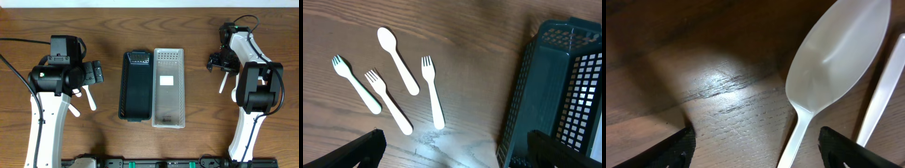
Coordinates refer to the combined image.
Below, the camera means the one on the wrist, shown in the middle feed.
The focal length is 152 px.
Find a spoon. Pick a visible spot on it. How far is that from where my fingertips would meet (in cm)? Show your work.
Where the fingertips would meet: pixel (452, 138), depth ≈ 9.5 cm
Spoon: pixel (398, 65), depth ≈ 32.9 cm
Ahead = object depth − fingertip depth = 32.9 − 9.5 = 23.4 cm
Right of the fingertips ≈ -12.0 cm
Down from the fingertips ≈ -7.4 cm
Distance = √(ahead² + right² + down²) = √(23.4² + (-12.0)² + (-7.4)²) = 27.3 cm
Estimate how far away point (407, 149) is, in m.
0.33
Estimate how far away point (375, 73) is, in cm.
33.2
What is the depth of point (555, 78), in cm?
32.6
